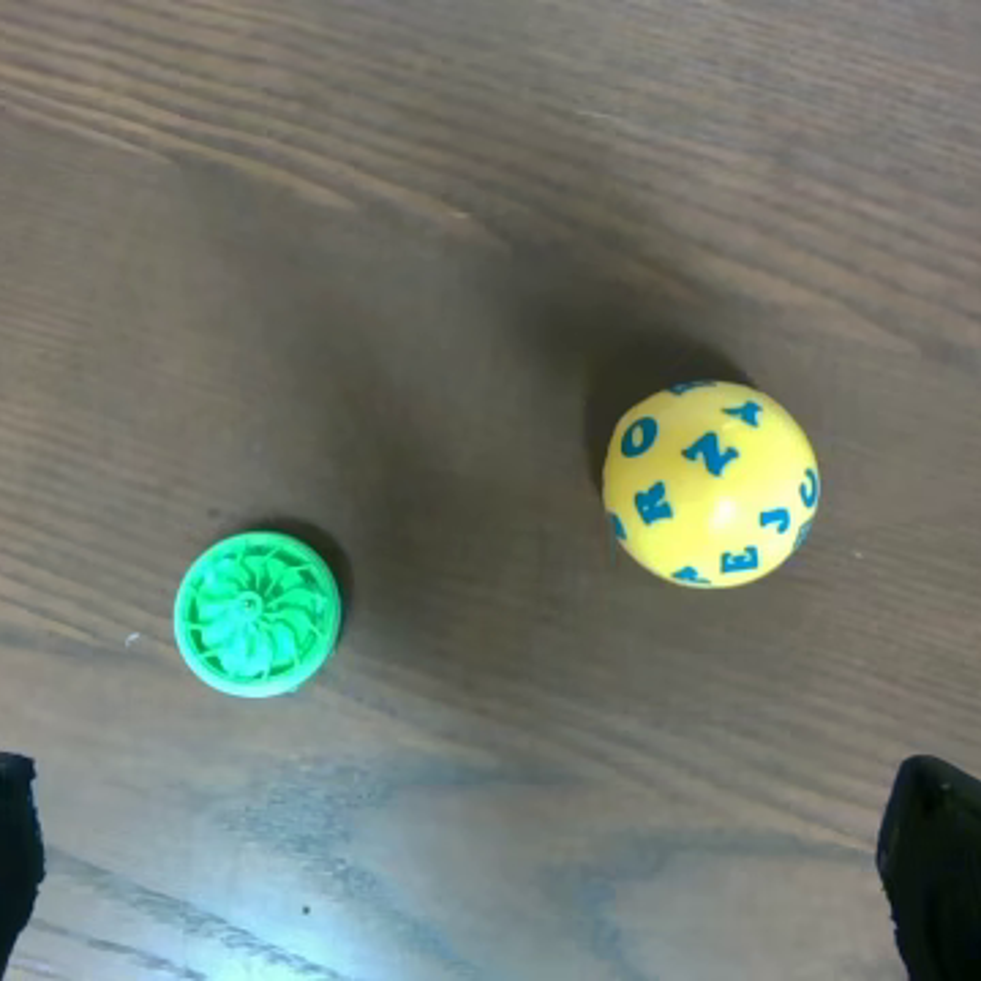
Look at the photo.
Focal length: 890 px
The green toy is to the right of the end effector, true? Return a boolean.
false
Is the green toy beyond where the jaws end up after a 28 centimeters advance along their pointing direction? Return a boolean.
false
